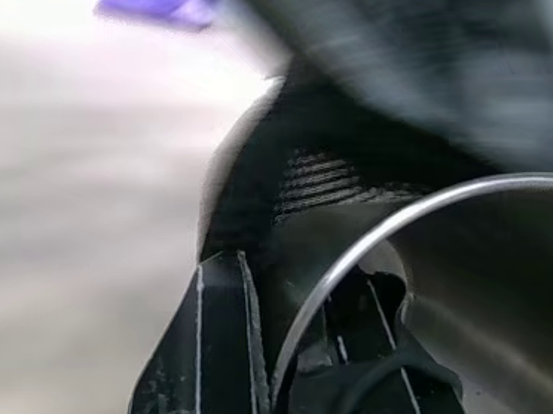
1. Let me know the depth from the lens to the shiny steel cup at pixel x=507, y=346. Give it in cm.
Around 11.3 centimeters
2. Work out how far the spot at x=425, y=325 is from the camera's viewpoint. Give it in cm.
Around 12.1 centimeters
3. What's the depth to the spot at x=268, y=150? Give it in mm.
Around 90 millimeters
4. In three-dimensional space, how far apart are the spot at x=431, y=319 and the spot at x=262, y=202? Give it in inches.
Around 2.0 inches
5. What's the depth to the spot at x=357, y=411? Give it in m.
Around 0.061 meters
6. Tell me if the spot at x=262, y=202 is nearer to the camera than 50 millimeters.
No
